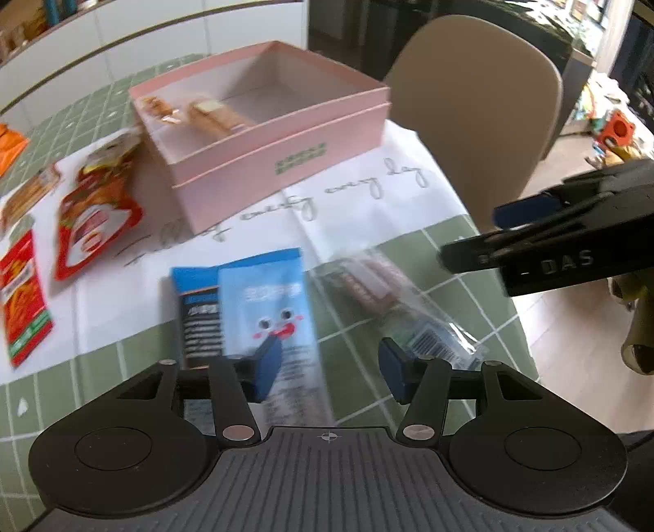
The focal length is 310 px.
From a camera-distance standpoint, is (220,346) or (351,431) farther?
(220,346)

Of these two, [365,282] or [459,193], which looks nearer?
[365,282]

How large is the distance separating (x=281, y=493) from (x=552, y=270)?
12.5 cm

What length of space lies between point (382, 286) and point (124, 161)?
27.3cm

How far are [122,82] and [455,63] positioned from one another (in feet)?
2.206

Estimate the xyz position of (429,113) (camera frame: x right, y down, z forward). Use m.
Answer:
(0.230, -0.350, 0.595)

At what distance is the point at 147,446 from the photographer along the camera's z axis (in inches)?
1.94

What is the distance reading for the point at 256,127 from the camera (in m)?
0.184

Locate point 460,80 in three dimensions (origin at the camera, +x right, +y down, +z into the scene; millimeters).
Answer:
(279, -396, 506)

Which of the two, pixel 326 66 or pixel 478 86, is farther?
pixel 478 86

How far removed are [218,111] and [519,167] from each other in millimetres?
527

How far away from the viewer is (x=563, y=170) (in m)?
1.630

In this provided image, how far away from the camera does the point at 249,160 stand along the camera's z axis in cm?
19.9

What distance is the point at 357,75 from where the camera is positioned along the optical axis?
0.249 metres

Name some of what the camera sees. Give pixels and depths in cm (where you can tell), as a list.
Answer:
- pink box (286, 164): 22.5 cm
- blue snack packet (254, 303): 17.9 cm
- clear-wrapped brown bar (384, 295)

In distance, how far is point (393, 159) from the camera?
0.275 m

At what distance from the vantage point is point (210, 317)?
170mm

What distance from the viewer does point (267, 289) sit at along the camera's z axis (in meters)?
0.186
